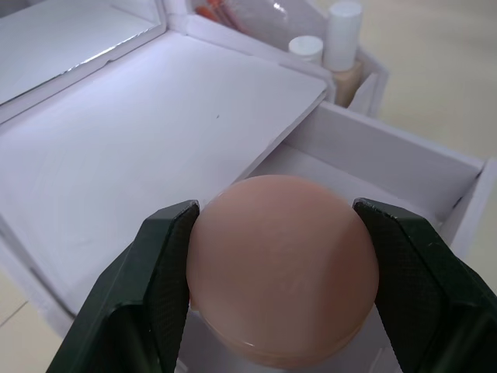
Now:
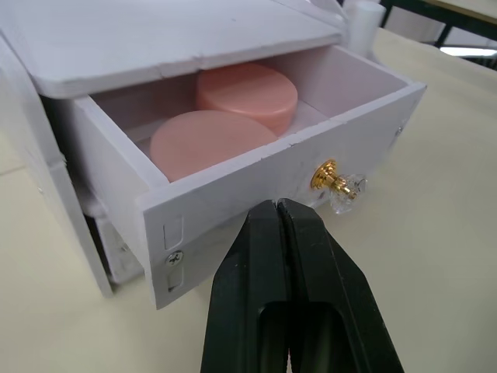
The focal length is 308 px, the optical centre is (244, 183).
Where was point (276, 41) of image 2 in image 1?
[272, 130]
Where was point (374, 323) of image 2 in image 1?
on the gripper
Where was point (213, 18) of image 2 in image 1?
[201, 112]
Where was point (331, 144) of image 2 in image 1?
hidden
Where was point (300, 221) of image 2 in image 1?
on the gripper
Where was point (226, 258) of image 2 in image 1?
on the gripper
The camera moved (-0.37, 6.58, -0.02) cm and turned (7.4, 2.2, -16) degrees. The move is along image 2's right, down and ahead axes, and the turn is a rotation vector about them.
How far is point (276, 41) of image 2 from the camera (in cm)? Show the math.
In image 1: (272, 130)
Lens distortion: small
Corrected for the turn = (272, 130) rotated by (-7.4, -2.2, 16) degrees = (268, 178)
Shift in y = 178 − 41 = 137 px
Pixels from centre = 178 − 183 = -5 px
Depth = (focal length × move down − pixels from centre × move ahead) ÷ shift = (308 × 6.58 − (-5) × (-0.02)) ÷ 137 = (2026.64 − 0.1) ÷ 137 = 2026.54 ÷ 137 = 14.8 cm
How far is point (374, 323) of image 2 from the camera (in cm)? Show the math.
In image 1: it moves with the camera, so can't triangulate
Depth ≈ 5.7 cm
